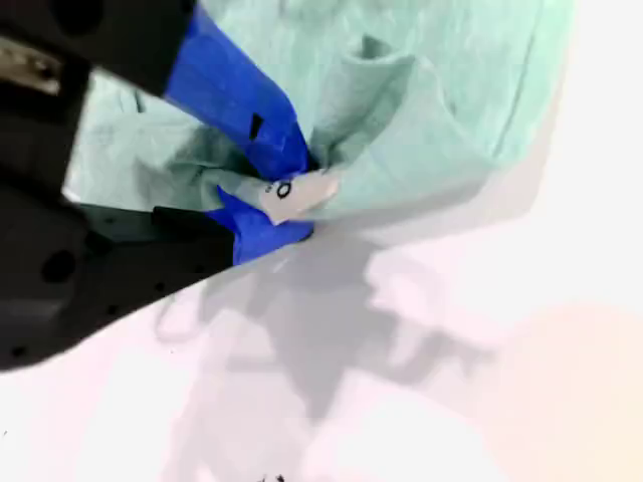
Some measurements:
Please compare the point at (513, 176) and the point at (333, 267) and say which is nearer to the camera. The point at (513, 176) and the point at (333, 267) differ in depth, and the closer of them is the point at (513, 176).
How far off is the point at (469, 450) from whoever took this picture? The estimated depth of the point at (469, 450) from the camera is 12.6 centimeters.
Camera distance of the point at (465, 205)? The depth of the point at (465, 205) is 13.4 centimeters.
